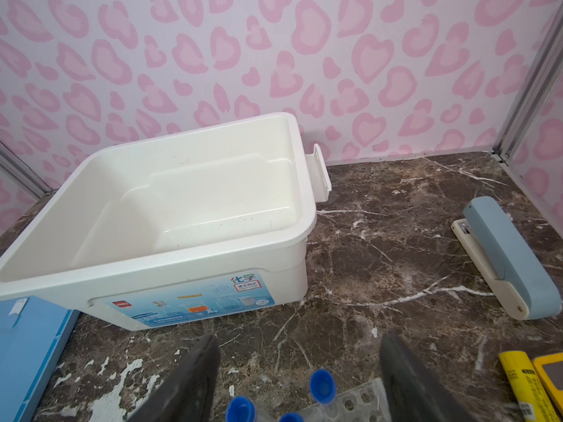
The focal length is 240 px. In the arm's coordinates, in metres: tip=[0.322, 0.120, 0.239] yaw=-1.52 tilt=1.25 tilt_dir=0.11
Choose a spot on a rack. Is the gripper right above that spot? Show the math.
Rack: pixel (356, 402)
Going straight down, the gripper lands at: (313, 386)
Error right in the image ≈ 0.032 m
Error up in the image ≈ 0.013 m (measured in the arm's xy plane; from this camera angle, the point appears below the landing spot)
Image right, in the arm's axes = (cos(yaw), sin(yaw)) = (cos(-1.52), sin(-1.52)) = (0.051, -0.999)
Image up, in the arm's axes = (-sin(yaw), cos(yaw)) = (0.999, 0.051)
Move = error right · image right + error up · image up = 0.032 · (0.051, -0.999) + 0.013 · (0.999, 0.051) = (0.015, -0.031) m
New position = tip + move = (0.322, 0.120) + (0.015, -0.031) = (0.337, 0.089) m
Length of the move = √(0.015² + (-0.031)²) = 0.034 m
Lined up (within 0.02 m)? 0.034 ≥ 0.02, so no
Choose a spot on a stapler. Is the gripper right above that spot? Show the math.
Stapler: pixel (510, 256)
Going straight down, the gripper lands at: (313, 386)
Error right in the image ≈ 0.237 m
Error up in the image ≈ 0.134 m
Image right, in the arm's axes = (cos(yaw), sin(yaw)) = (cos(-1.52), sin(-1.52)) = (0.051, -0.999)
Image up, in the arm's axes = (-sin(yaw), cos(yaw)) = (0.999, 0.051)
Move = error right · image right + error up · image up = 0.237 · (0.051, -0.999) + 0.134 · (0.999, 0.051) = (0.146, -0.230) m
New position = tip + move = (0.322, 0.120) + (0.146, -0.230) = (0.468, -0.110) m
Length of the move = √(0.146² + (-0.230)²) = 0.272 m
Lined up (within 0.02 m)? 0.272 ≥ 0.02, so no
